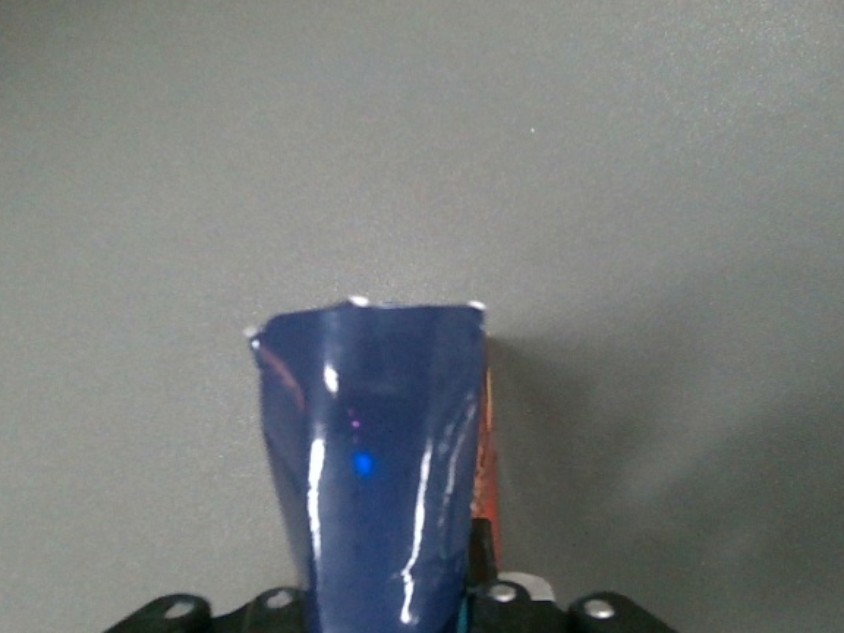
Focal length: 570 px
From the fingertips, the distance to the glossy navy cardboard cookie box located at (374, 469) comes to 2.8 inches.
